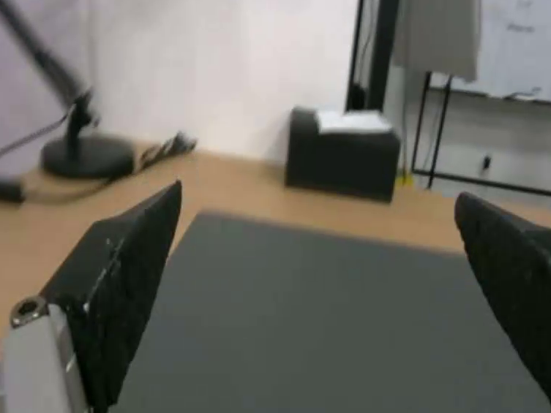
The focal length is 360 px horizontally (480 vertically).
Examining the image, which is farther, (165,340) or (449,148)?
(449,148)

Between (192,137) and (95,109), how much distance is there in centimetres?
19.9

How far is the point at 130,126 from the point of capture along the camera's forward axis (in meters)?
0.74

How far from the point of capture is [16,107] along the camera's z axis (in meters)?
0.72

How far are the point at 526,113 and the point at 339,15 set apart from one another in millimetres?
2778

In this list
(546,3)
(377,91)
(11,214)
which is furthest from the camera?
(546,3)

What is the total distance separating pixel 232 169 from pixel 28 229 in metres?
0.34

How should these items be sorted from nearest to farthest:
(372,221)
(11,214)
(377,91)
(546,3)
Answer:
(11,214)
(372,221)
(377,91)
(546,3)

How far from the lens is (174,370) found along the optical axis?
0.951 feet

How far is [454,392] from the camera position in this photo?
30.2 centimetres

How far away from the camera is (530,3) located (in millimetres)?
2382

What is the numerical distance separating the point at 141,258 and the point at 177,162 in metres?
0.59

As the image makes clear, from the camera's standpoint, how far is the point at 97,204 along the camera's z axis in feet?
1.65

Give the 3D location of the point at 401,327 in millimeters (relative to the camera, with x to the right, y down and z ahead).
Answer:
(131, 94, 364)

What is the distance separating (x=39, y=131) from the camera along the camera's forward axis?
28.69 inches

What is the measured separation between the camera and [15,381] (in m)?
0.06

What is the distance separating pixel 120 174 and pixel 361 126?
1.317 feet

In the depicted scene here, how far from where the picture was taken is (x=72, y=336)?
7.6 centimetres

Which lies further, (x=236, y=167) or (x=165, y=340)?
(x=236, y=167)

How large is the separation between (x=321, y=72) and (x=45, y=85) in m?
0.54

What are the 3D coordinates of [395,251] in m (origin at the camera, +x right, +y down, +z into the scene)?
(0.169, 0.047, 0.493)

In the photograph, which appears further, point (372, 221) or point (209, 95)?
point (209, 95)

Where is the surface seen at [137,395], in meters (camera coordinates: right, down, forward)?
(-0.102, 0.105, 0.268)
